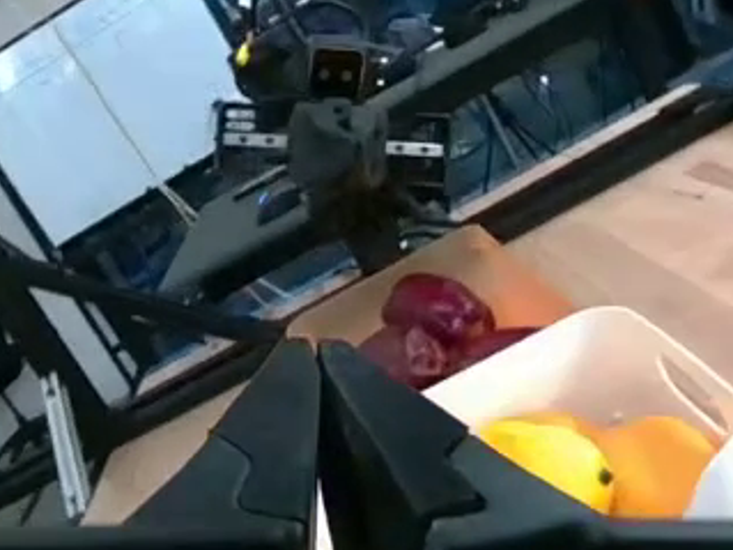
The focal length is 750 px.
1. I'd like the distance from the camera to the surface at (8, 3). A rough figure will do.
Estimated at 340 centimeters.
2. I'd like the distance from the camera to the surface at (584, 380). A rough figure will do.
Estimated at 41 centimeters.
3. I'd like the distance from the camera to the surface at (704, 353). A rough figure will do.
Estimated at 47 centimeters.
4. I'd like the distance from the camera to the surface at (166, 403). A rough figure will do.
Estimated at 80 centimeters.
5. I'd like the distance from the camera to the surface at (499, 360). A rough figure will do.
Estimated at 41 centimeters.
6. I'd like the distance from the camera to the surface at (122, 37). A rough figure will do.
Estimated at 338 centimeters.
